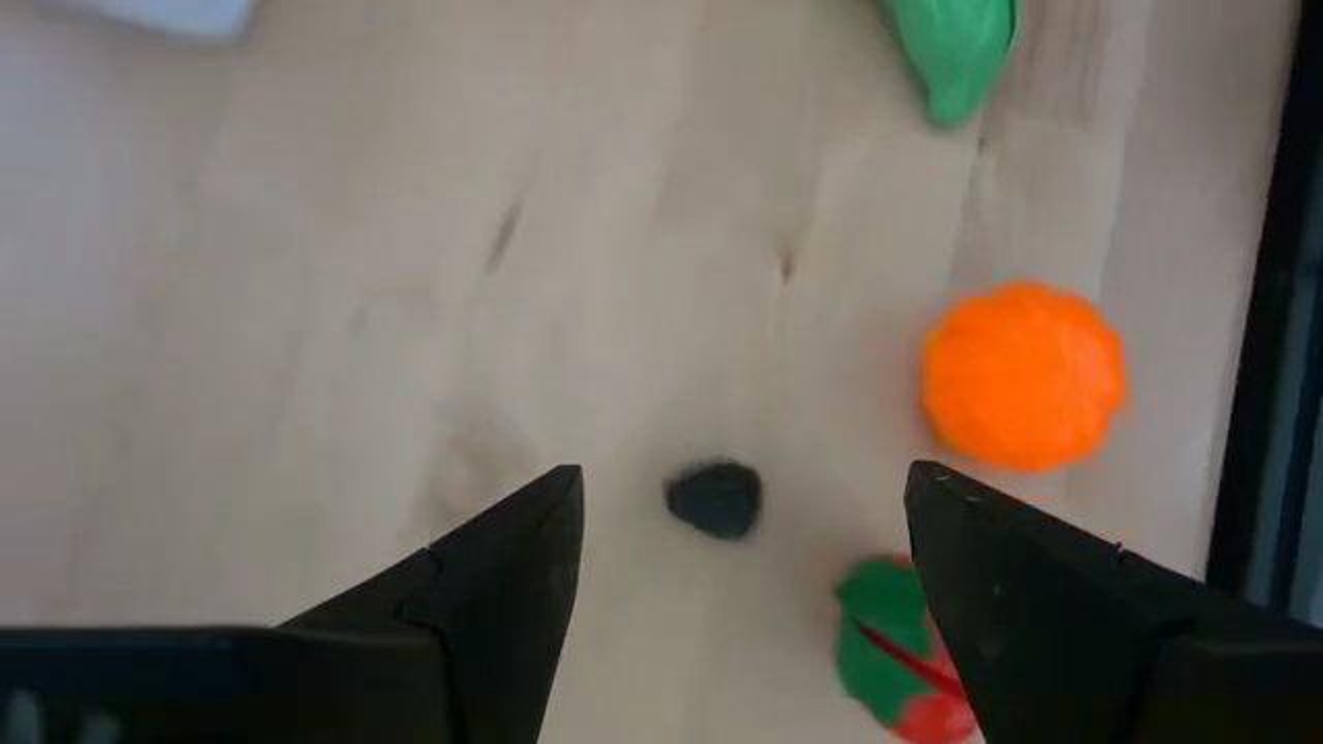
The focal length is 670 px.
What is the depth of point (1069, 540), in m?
0.07
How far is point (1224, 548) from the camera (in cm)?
18.1
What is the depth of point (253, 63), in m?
0.19
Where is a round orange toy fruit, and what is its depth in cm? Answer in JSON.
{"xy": [1026, 393], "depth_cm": 15.7}
